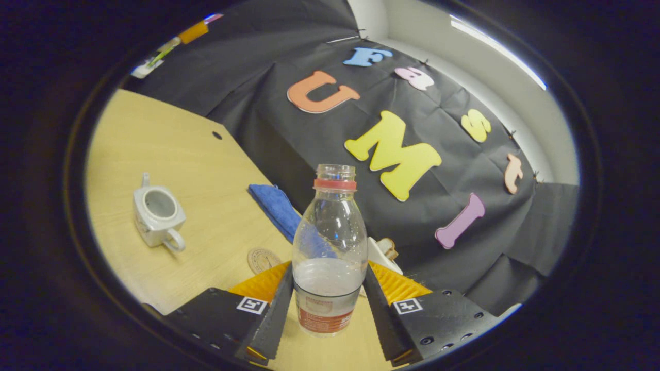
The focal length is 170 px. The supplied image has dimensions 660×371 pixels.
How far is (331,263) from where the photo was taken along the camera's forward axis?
0.330 ft

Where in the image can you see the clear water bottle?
(330, 247)

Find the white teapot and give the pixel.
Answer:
(154,216)

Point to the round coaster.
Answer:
[262, 259]

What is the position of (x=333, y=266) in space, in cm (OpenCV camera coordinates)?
(0.1, 5.9, 10.0)

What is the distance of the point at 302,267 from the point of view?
10.4 centimetres

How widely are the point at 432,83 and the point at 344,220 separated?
46.48 inches

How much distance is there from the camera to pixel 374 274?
4.21 inches

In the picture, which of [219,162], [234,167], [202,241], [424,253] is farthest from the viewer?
[424,253]

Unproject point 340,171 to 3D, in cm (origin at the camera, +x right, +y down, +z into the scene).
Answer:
(0.6, -1.4, 11.2)

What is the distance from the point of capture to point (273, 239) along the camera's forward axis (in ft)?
1.22

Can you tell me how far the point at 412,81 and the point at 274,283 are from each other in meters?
1.16

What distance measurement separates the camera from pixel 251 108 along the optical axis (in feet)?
2.50

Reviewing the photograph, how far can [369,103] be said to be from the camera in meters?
0.72

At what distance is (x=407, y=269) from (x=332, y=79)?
119.5cm

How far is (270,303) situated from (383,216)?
63.4 cm

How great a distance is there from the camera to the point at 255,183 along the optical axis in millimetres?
569

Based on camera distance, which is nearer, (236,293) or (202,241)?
(236,293)

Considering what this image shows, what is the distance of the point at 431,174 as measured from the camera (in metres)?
0.63

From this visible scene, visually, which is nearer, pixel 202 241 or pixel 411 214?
pixel 202 241
